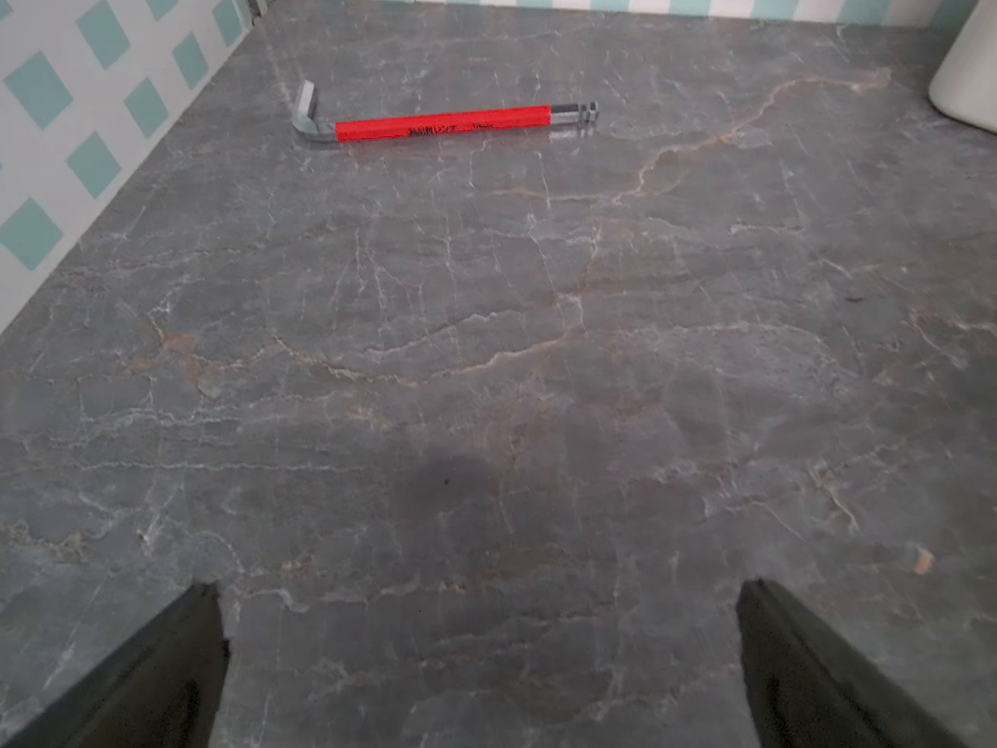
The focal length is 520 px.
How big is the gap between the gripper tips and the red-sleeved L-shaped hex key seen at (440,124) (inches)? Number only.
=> 10.4
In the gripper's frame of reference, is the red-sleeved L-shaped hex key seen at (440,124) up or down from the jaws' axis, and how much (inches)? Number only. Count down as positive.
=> -1.8
